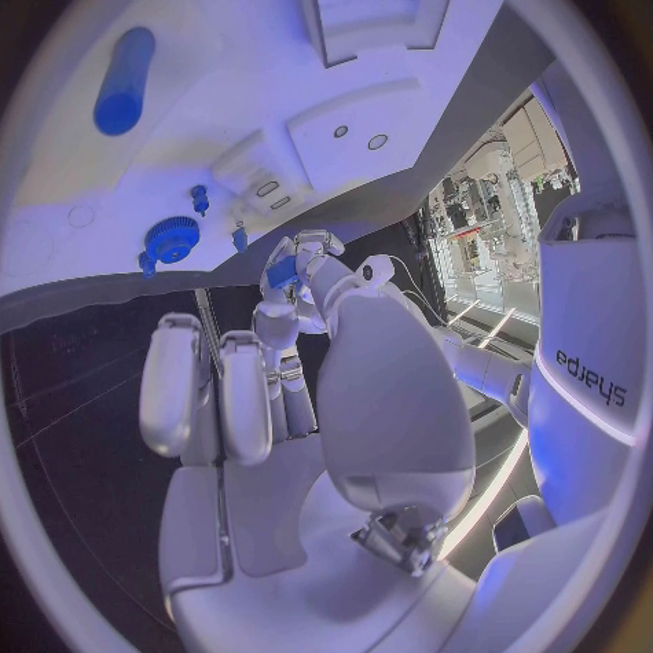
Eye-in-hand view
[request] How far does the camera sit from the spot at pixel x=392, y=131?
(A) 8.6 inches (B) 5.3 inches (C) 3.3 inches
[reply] B
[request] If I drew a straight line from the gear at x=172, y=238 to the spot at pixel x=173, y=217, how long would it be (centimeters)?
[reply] 1.7 centimeters.
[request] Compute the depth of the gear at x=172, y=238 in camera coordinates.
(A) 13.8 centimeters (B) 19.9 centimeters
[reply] A
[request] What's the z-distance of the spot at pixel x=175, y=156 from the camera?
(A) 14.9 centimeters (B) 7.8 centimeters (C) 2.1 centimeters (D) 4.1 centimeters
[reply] B
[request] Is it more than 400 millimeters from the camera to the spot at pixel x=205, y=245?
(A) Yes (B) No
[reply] B
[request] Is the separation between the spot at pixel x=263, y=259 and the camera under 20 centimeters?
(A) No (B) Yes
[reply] A
